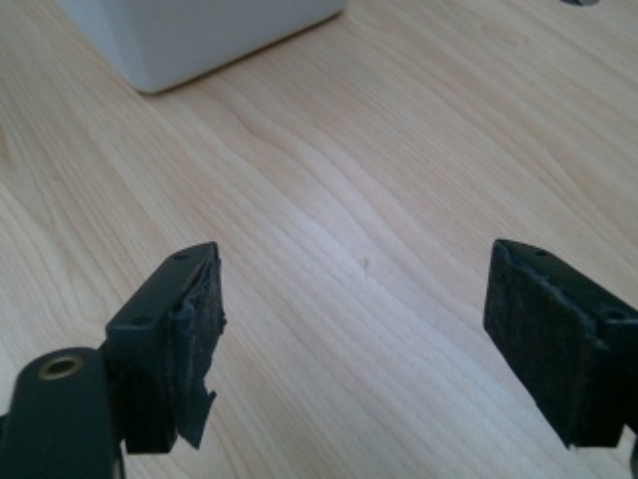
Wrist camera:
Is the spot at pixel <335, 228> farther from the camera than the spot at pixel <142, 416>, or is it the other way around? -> The spot at pixel <335, 228>.
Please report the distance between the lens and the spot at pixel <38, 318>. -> 0.179 m.
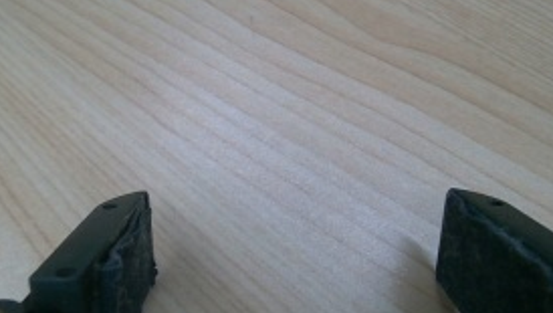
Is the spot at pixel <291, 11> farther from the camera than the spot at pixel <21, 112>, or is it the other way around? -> The spot at pixel <291, 11>.
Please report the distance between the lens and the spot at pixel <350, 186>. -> 0.120 m.
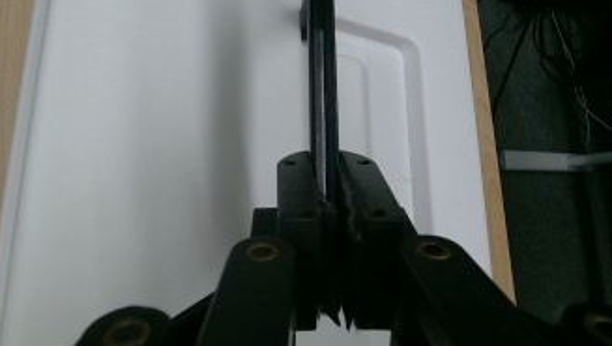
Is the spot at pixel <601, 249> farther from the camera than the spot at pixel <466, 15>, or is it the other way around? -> The spot at pixel <601, 249>.
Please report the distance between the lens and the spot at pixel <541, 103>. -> 1.509 m.
